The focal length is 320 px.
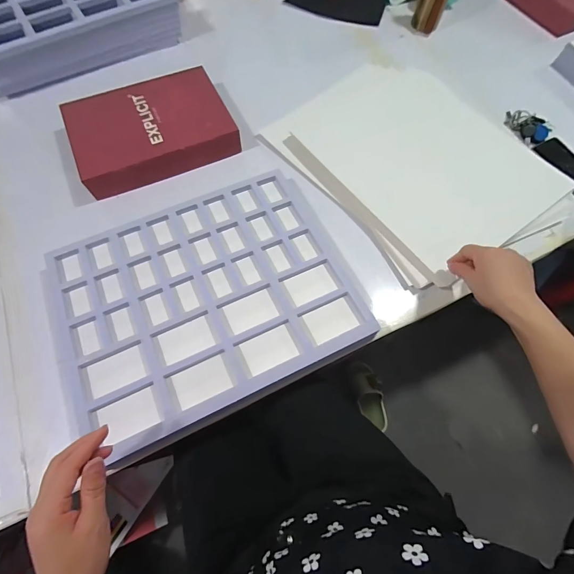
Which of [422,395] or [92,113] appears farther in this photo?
[422,395]

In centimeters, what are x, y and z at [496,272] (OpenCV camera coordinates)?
(27.3, -1.9, 41.8)

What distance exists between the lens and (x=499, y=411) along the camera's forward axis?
3.685 feet

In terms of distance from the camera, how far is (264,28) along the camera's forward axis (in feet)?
2.91

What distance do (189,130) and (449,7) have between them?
0.83 meters

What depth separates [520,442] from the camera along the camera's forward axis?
108.4 centimetres

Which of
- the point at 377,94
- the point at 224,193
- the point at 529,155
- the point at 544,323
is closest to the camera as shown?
the point at 544,323

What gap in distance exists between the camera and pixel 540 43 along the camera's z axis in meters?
0.88

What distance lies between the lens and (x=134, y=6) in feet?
2.41

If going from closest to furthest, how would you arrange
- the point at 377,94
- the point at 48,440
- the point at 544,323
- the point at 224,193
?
the point at 544,323
the point at 48,440
the point at 224,193
the point at 377,94

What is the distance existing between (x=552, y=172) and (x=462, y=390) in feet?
2.69

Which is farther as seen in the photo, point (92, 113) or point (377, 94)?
point (377, 94)

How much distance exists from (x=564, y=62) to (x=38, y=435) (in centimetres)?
132.6

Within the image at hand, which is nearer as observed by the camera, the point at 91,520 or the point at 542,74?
the point at 91,520

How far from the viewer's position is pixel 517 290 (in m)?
0.40

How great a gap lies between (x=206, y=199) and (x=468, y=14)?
0.95 m

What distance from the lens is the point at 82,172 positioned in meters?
0.57

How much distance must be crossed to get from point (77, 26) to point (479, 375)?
61.25 inches

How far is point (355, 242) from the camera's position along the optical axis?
611mm

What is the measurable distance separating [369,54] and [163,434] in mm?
955

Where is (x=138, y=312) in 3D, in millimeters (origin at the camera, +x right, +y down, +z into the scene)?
(-230, 39, 482)

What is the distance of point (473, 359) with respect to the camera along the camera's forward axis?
1.17 m

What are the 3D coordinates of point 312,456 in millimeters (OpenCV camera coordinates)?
(41, 271, 504)
